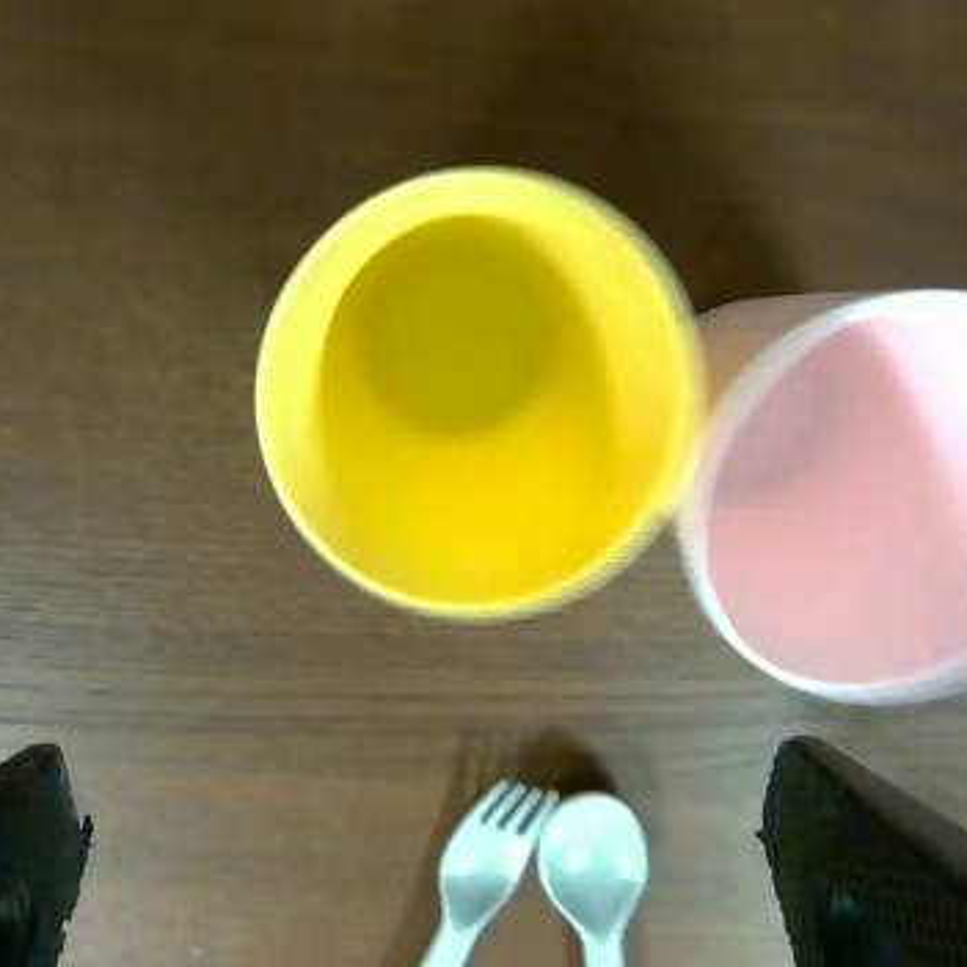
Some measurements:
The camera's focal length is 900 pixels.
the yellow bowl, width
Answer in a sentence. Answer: Edge to edge, the yellow bowl spans 7.7 cm.
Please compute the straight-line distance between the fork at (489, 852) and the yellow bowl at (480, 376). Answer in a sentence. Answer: The yellow bowl at (480, 376) lies at a distance from the fork at (489, 852) of about 14.8 cm.
